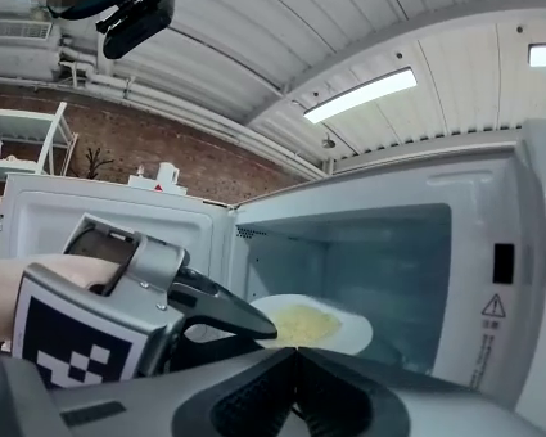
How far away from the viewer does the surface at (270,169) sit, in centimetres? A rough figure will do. Roughly 295 centimetres.
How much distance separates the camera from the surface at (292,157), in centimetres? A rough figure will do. 272 centimetres.
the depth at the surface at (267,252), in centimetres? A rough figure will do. I'd estimate 32 centimetres.
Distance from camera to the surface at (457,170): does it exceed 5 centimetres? Yes.
